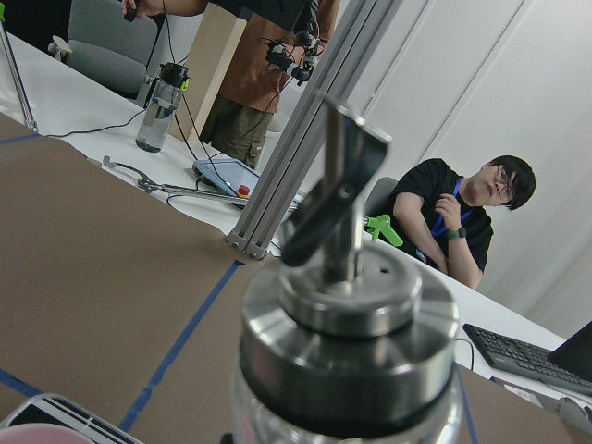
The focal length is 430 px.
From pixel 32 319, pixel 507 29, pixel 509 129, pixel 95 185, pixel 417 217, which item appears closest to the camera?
pixel 32 319

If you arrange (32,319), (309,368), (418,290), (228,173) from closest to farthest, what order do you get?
(309,368) < (418,290) < (32,319) < (228,173)

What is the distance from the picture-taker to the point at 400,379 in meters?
0.163

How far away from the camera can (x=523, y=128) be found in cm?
234.2

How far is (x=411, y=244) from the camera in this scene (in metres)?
1.609

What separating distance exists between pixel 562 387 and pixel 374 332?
116.4 cm

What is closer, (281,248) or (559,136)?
(281,248)

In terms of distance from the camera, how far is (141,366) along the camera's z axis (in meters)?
0.422

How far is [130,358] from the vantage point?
0.424 metres

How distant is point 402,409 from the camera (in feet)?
0.544

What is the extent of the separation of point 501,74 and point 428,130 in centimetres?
46.3

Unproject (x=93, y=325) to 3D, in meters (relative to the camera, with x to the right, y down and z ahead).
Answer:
(-0.208, 0.107, 0.437)

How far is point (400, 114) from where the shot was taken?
2417 mm

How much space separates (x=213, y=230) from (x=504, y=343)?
84.2 cm

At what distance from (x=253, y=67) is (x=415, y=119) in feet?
3.835

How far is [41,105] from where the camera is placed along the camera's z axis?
1.052 meters

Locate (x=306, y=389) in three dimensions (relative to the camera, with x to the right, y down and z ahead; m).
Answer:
(0.004, 0.065, 0.165)

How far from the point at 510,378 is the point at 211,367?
2.630 feet

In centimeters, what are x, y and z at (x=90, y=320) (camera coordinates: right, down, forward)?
(-21.3, 10.3, 44.0)

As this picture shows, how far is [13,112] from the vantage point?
938mm

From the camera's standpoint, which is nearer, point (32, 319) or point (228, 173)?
point (32, 319)

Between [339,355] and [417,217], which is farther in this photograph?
[417,217]

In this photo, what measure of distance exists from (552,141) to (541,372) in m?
1.712
